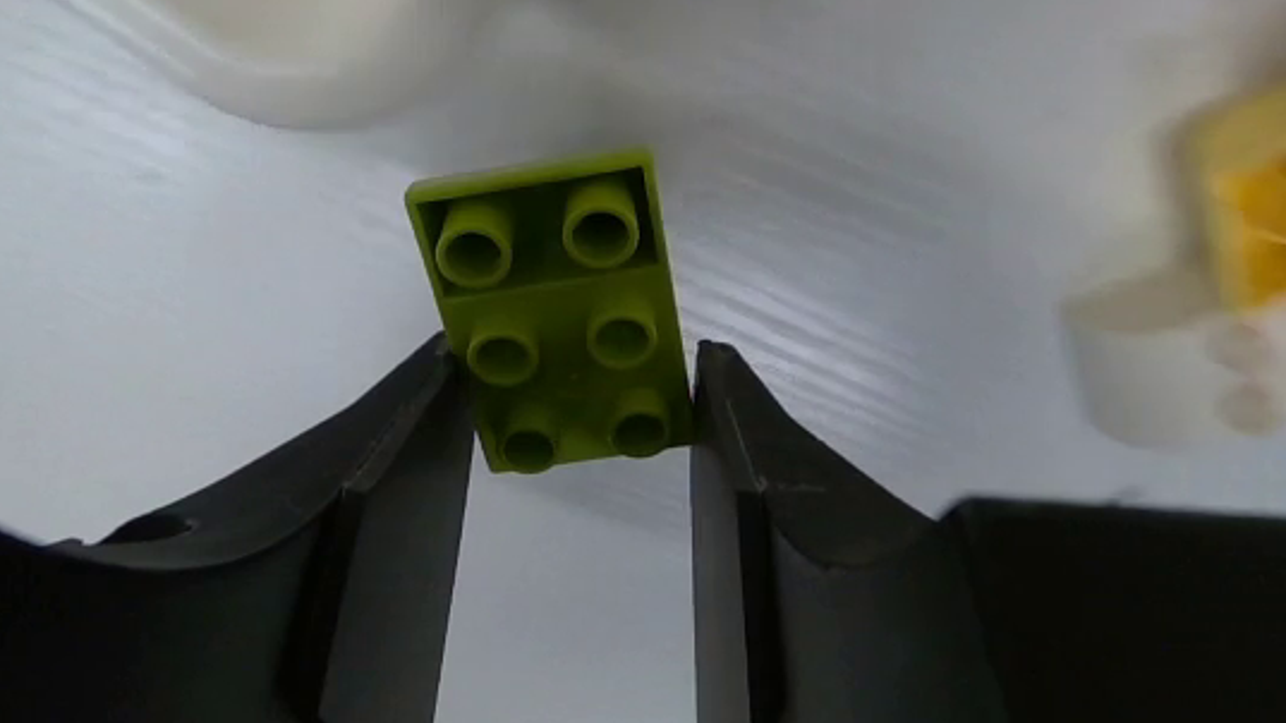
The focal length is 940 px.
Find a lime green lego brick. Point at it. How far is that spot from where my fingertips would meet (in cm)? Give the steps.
Where the fingertips would meet: at (567, 363), depth ≈ 14.9 cm
Lime green lego brick: at (544, 254), depth ≈ 13.4 cm
Forward = object depth − fingertip depth = 13.4 − 14.9 = -1.5 cm
Right of the fingertips ≈ -0.3 cm
Down from the fingertips ≈ -1.7 cm
Distance = √(forward² + right² + down²) = √((-1.5)² + (-0.3)² + (-1.7)²) = 2.3 cm
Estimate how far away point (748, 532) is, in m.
0.077
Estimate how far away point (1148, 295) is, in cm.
18.6
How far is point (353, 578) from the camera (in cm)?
8.4
